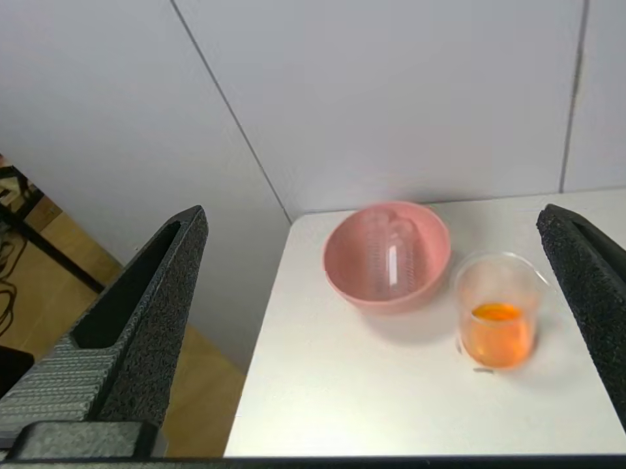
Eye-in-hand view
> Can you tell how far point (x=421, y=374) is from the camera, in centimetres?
45.7 cm
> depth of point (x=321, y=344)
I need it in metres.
0.526 m
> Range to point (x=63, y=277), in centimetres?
217.4 cm
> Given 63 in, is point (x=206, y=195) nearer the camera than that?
Yes
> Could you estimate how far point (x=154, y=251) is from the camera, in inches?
3.9 in
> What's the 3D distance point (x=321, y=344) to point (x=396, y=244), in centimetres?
16.0 cm
